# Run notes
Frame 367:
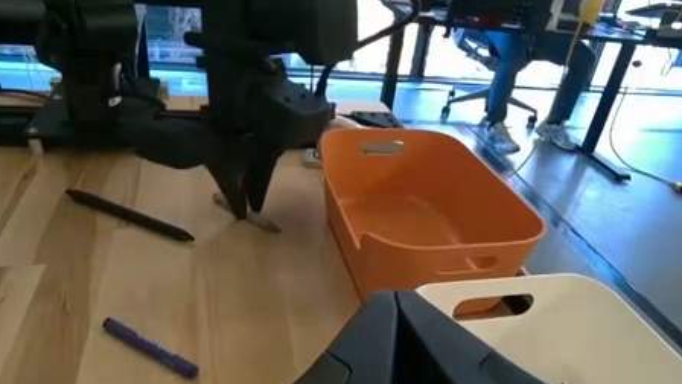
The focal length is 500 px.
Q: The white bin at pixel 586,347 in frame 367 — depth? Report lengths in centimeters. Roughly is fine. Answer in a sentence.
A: In camera coordinates, the white bin at pixel 586,347 in frame 367 has a depth of 31 centimeters.
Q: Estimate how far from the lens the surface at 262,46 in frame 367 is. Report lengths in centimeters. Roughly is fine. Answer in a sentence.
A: The surface at 262,46 in frame 367 is at a depth of 37 centimeters.
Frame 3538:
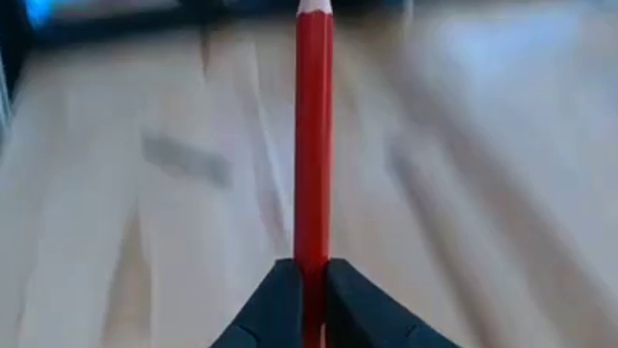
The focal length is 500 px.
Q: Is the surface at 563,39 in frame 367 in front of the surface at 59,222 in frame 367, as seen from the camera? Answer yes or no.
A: no
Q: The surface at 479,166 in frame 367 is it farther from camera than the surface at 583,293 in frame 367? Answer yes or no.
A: yes
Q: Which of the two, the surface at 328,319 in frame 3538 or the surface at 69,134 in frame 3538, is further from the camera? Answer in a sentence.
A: Of the pair the surface at 328,319 in frame 3538 and the surface at 69,134 in frame 3538, the one farther out is the surface at 69,134 in frame 3538.
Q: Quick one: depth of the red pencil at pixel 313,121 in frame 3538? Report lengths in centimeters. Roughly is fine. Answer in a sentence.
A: Seen from the camera, the red pencil at pixel 313,121 in frame 3538 lies at a depth of 10 centimeters.
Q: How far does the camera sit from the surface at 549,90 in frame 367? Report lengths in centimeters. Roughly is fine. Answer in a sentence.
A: The camera sees the surface at 549,90 in frame 367 at a depth of 349 centimeters.
